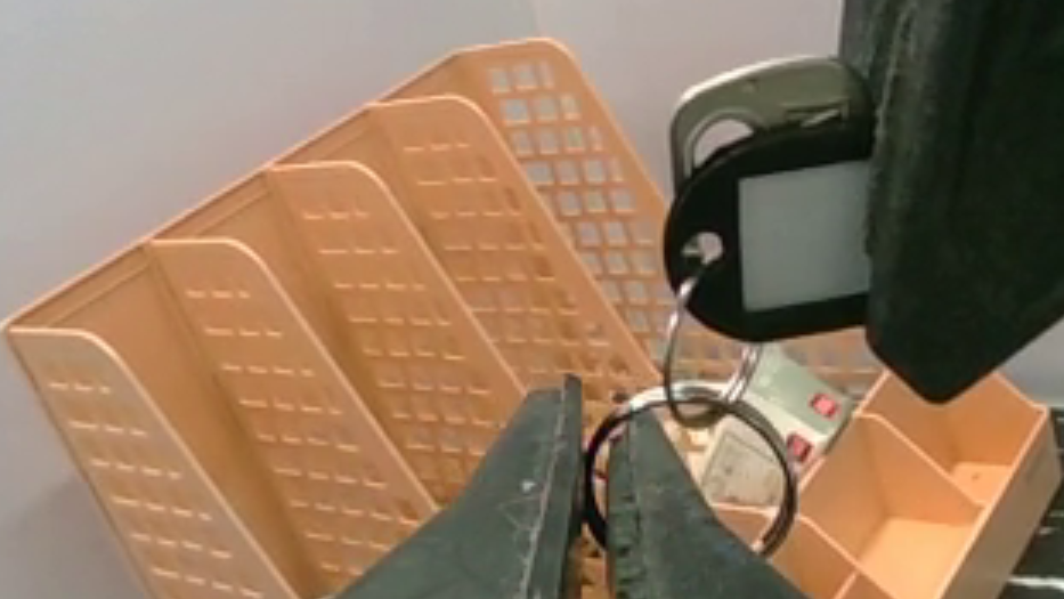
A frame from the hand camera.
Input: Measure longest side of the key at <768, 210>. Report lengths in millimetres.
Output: 27
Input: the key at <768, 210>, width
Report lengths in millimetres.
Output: 18
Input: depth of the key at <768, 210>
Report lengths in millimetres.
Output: 127
